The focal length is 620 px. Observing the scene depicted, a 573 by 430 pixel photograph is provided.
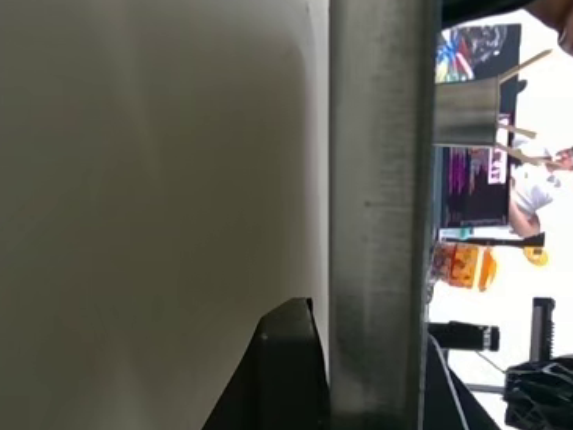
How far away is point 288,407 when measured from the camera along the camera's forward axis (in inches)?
2.63

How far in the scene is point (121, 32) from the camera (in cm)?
10.8

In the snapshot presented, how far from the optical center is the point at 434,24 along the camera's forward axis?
0.194 feet

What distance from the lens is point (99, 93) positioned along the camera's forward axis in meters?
0.10

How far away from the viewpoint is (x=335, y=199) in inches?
2.40

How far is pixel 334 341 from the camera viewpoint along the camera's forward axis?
0.06 metres

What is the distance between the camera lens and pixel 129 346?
9.7 centimetres

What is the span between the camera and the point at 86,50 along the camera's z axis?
100 millimetres
